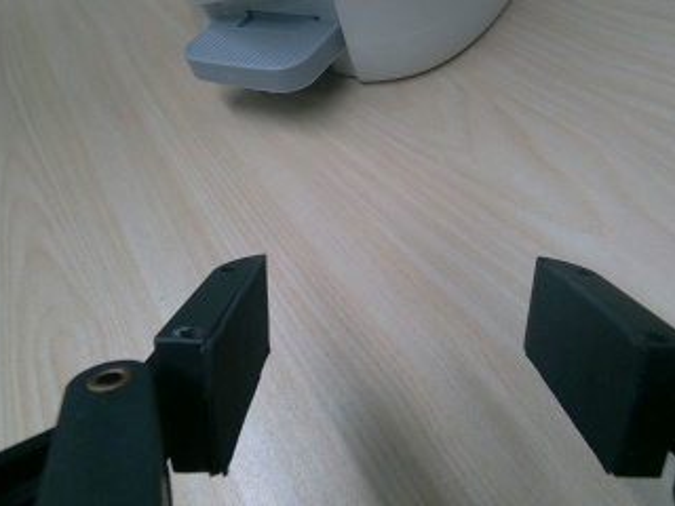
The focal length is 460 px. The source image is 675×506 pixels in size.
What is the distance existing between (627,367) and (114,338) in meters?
0.15

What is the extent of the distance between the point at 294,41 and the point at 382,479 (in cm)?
16.3

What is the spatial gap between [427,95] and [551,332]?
0.442 ft

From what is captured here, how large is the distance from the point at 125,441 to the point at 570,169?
154 mm

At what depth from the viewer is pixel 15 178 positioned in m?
0.23

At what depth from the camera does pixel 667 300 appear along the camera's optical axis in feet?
0.40

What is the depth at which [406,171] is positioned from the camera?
17.2 cm

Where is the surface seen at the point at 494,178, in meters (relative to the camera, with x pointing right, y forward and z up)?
(0.056, 0.160, 0.027)

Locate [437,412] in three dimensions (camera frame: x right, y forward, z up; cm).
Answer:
(2.7, 12.1, -4.2)

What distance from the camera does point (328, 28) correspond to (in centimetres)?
18.5

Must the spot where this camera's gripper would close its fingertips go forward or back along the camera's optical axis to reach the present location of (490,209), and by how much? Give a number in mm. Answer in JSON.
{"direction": "forward", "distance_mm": 41}

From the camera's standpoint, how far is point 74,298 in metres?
0.18

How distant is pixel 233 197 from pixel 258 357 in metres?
0.11

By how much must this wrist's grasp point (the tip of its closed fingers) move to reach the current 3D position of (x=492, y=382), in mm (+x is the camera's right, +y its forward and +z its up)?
(29, 10, -28)

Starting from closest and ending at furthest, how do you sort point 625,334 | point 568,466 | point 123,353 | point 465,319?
1. point 625,334
2. point 568,466
3. point 465,319
4. point 123,353

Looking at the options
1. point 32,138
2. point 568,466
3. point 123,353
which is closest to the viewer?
point 568,466

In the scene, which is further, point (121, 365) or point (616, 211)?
point (616, 211)

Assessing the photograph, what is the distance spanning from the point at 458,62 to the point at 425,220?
89mm

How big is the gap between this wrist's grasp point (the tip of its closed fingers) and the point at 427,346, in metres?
0.03

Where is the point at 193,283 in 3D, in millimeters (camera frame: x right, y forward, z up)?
(-52, 166, -11)

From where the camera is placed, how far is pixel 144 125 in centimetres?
23.1

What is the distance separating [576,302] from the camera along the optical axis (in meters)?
0.08

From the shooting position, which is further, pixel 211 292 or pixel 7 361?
pixel 7 361

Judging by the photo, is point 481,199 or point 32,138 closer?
point 481,199

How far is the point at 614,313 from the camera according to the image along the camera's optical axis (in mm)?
70

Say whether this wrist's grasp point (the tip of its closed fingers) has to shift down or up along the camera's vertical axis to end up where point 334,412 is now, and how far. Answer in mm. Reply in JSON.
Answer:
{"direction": "down", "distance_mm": 38}

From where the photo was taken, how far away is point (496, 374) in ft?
0.40
